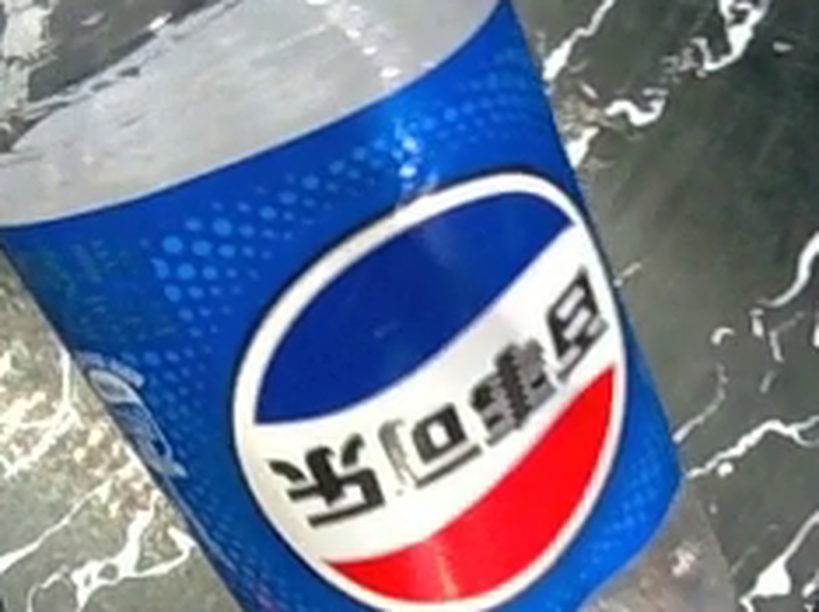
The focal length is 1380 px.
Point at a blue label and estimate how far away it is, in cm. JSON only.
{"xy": [355, 337], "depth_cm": 14.1}
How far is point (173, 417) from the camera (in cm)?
14.9
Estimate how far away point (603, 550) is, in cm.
17.4
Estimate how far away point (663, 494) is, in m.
0.182
